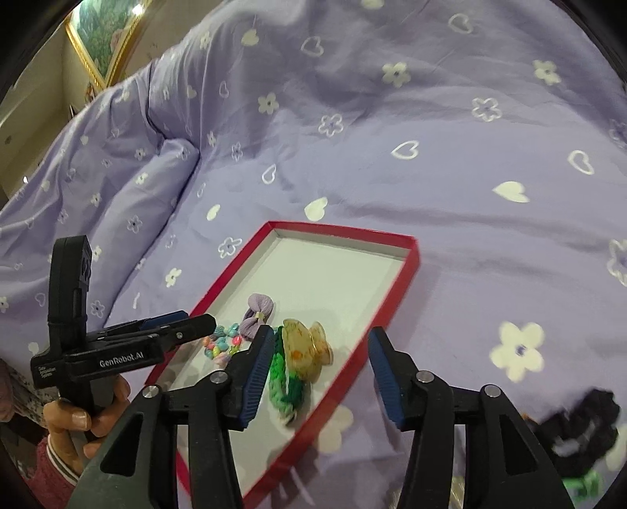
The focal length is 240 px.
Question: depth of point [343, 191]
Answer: About 301 millimeters

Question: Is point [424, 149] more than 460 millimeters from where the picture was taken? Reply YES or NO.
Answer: NO

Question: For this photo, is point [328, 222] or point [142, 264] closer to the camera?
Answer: Point [328, 222]

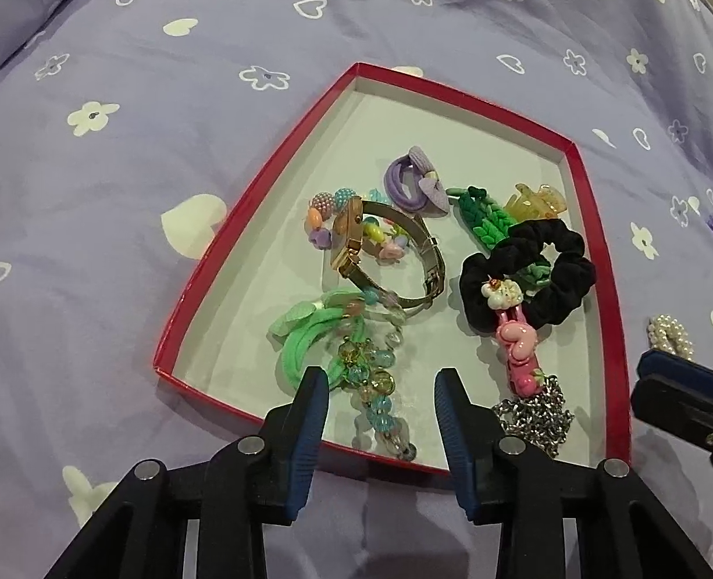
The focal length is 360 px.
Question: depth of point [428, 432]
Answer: About 148 millimeters

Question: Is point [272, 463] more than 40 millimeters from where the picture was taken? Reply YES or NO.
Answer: YES

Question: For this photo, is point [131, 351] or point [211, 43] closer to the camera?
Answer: Point [131, 351]

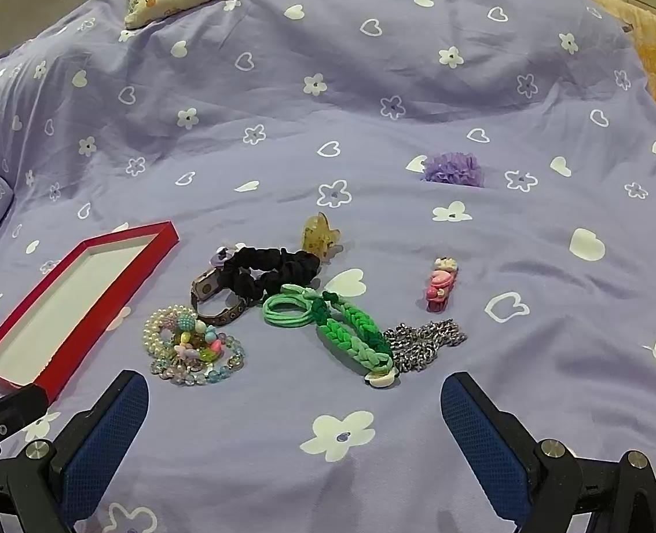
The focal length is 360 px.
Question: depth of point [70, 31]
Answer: About 521 millimeters

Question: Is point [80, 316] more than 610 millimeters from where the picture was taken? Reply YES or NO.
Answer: NO

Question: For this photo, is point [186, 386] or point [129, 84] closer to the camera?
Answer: Point [186, 386]

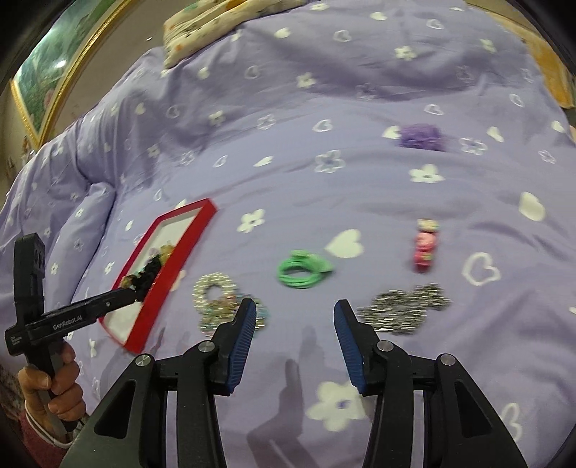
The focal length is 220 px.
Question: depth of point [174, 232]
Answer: About 420 millimeters

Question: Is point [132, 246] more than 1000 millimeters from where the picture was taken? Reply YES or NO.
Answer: NO

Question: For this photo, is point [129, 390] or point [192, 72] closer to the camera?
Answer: Point [129, 390]

